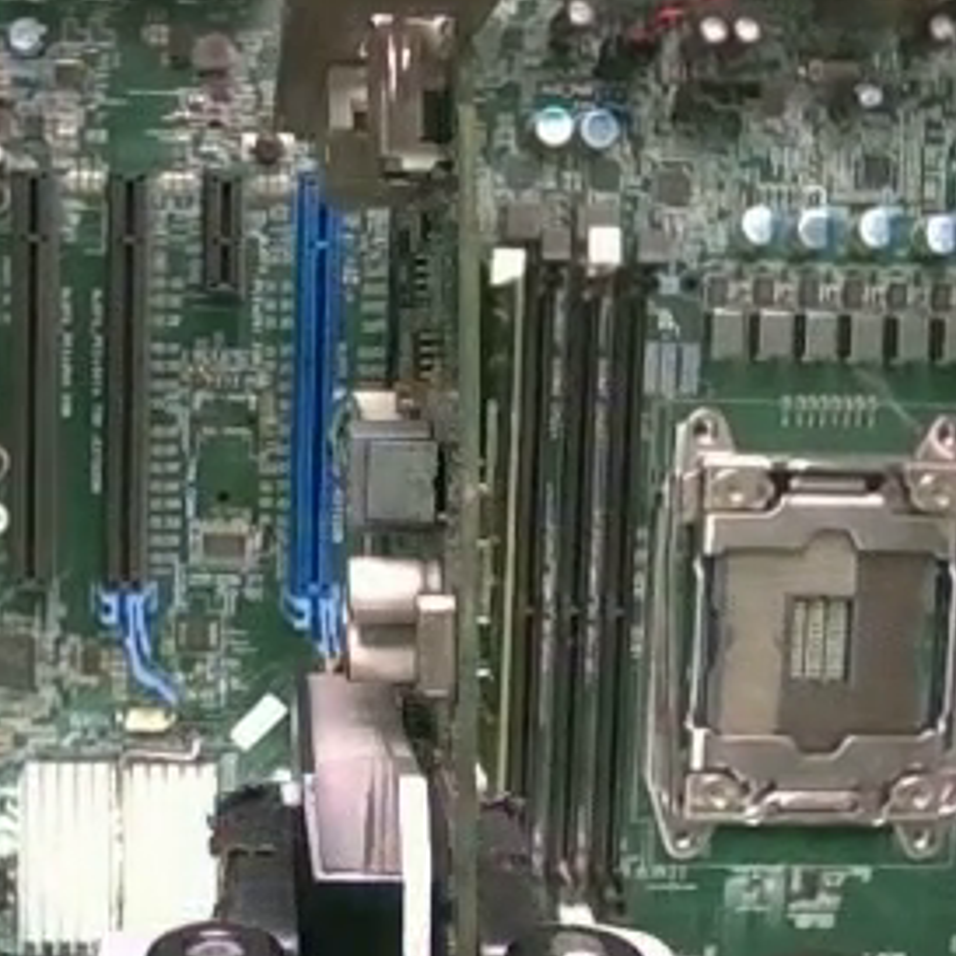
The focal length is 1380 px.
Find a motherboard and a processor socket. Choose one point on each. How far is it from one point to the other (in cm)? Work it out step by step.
Motherboard: pixel (817, 243), depth ≈ 29.7 cm
Processor socket: pixel (817, 618), depth ≈ 31.0 cm
Gap in the image plane ≈ 8.3 cm
Depth gap = 31.0 − 29.7 = 1.3 cm
Straight-line distance = √(gap in the image plane² + depth gap²) = √(8.3² + 1.3²) = 8.4 cm
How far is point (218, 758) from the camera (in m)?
0.308
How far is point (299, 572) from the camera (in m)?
0.301
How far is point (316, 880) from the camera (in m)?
0.121
